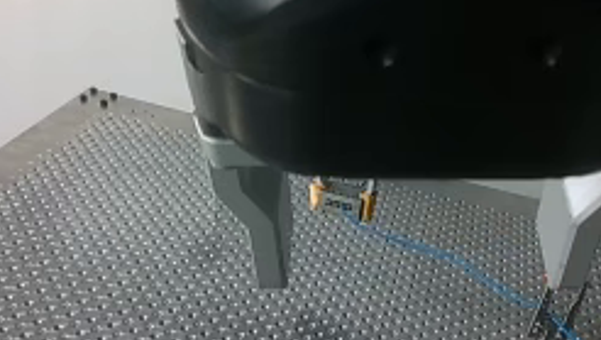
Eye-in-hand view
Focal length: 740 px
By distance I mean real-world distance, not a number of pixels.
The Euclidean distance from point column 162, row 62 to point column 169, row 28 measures 76 mm.
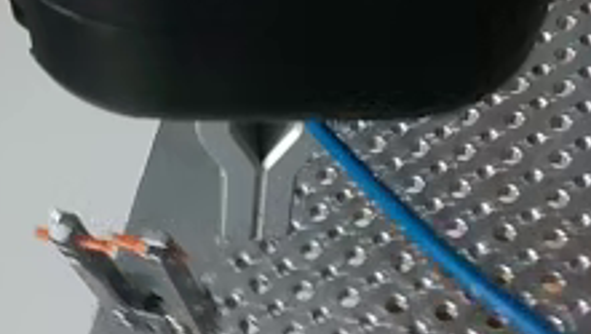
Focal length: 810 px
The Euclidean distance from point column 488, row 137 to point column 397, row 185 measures 48 mm.
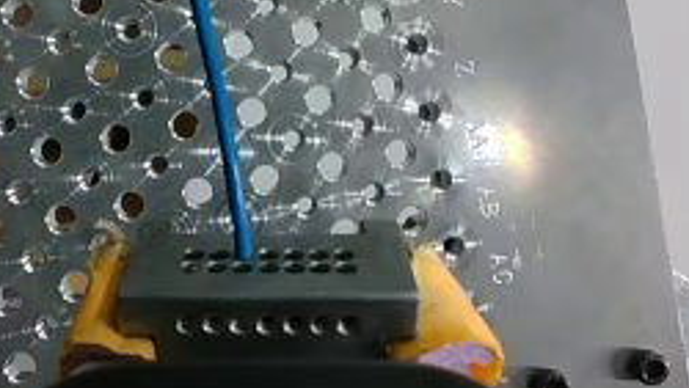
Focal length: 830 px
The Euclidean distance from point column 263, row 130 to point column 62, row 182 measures 60 mm.
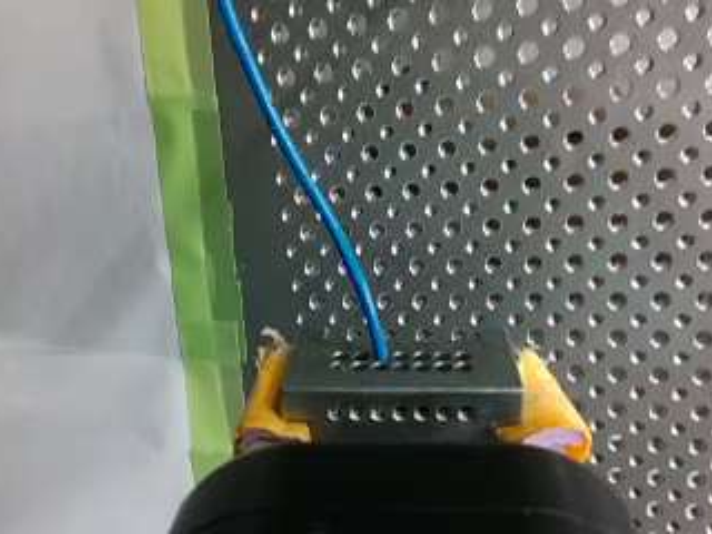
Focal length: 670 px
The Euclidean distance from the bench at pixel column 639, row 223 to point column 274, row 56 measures 197 mm.
